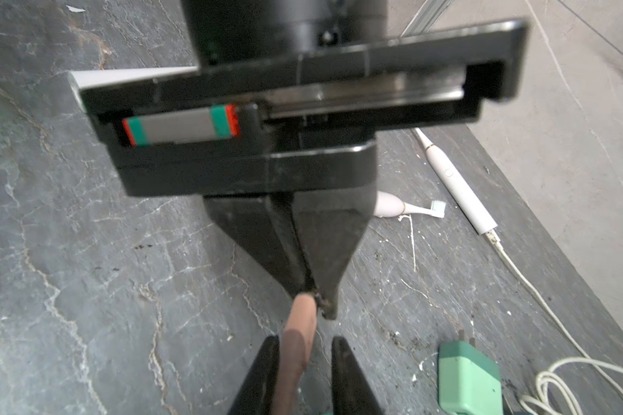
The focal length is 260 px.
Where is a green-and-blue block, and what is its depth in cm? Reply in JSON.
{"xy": [470, 400], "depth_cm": 18.2}
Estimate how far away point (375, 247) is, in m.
0.250
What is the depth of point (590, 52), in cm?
45.2
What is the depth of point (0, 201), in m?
0.135
